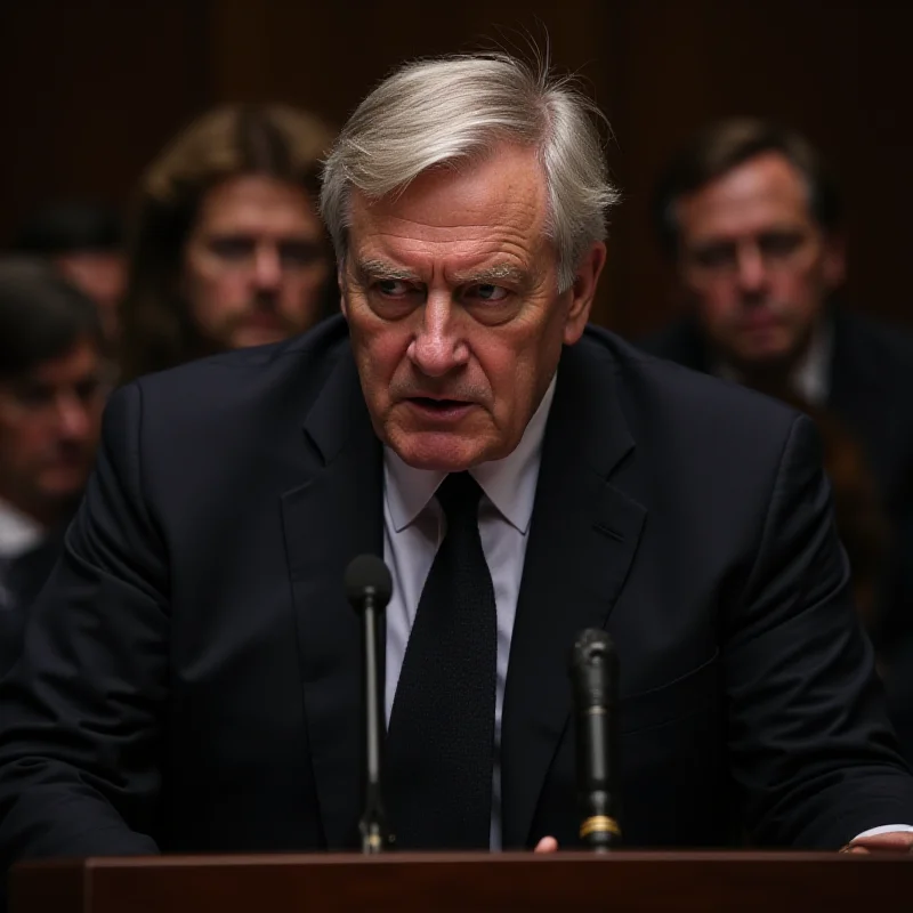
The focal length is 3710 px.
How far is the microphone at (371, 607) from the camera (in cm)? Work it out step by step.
Edge pixels: (367, 554), (367, 853)
Actual size across the view ≈ 29.2 cm
Size in the image = 853 - 554 = 299 px
Depth = focal length * actual size / size in the image = 3710 * 29.2 / 299 = 362.3 cm
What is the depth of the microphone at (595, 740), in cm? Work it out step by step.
Edge pixels: (593, 628), (598, 850)
Actual size across the view ≈ 21.4 cm
Size in the image = sqrt((598 - 593)^2 + (850 - 628)^2) = 222 px
Depth = focal length * actual size / size in the image = 3710 * 21.4 / 222 = 357.6 cm
